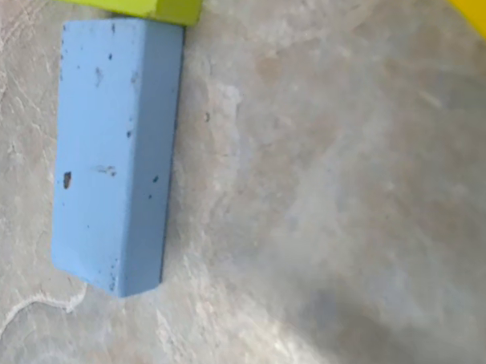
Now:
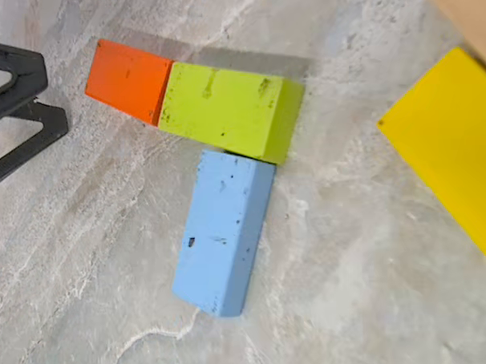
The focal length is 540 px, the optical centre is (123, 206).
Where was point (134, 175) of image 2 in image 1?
out of view
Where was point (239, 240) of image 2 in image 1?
[129, 166]
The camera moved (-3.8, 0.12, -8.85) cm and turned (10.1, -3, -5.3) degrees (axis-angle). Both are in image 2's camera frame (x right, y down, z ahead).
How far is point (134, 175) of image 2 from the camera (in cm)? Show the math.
Same point in image 1: out of view, so can't triangulate
Depth ≈ 28.3 cm
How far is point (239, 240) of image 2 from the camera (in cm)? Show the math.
Same point in image 1: (129, 166)
Lens distortion: small
With the camera's turn undone = (129, 166) rotated by (-10.1, 3, 5.3) degrees = (157, 263)
Disparity in x = 157 - 239 = -82 px
Pixels from centre = 157 - 123 = 34 px
Depth = (focal length · move right - pixels from centre · move ahead) / disparity = (540 · (-3.8) - 34 · (-8.85)) / (-82) = (-2052 - (-300.9)) / (-82) = -1751.1 / (-82) = 21.4 cm
